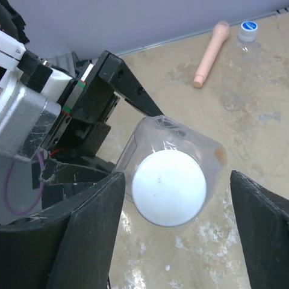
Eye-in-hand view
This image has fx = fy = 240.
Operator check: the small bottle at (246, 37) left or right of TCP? Right
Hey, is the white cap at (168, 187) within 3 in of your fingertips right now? Yes
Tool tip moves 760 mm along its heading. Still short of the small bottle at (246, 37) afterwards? No
